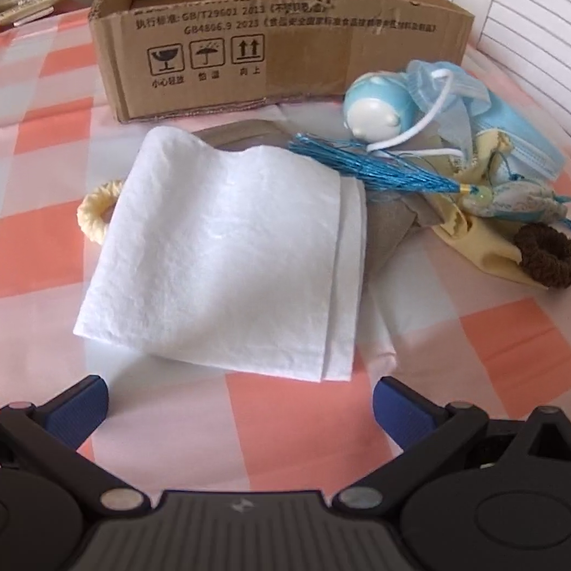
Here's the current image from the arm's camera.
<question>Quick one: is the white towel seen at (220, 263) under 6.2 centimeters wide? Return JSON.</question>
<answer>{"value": false}</answer>
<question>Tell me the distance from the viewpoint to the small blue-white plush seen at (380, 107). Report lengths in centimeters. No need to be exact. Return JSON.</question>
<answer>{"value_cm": 20}</answer>
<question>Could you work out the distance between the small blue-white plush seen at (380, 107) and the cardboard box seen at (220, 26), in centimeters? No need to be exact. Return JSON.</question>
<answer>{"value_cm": 10}</answer>
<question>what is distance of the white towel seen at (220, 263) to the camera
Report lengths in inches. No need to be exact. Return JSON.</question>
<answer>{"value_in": 6}</answer>
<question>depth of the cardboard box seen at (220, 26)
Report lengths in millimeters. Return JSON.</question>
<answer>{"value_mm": 197}</answer>
